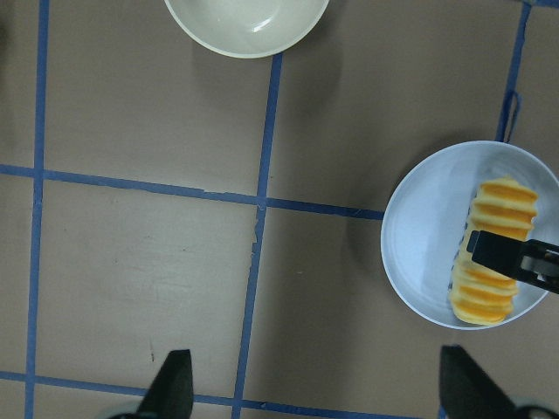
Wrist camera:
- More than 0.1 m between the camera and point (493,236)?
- yes
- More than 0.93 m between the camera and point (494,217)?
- no
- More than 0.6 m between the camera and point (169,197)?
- no
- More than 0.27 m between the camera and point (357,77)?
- yes
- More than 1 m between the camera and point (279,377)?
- no
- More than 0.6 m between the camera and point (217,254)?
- no
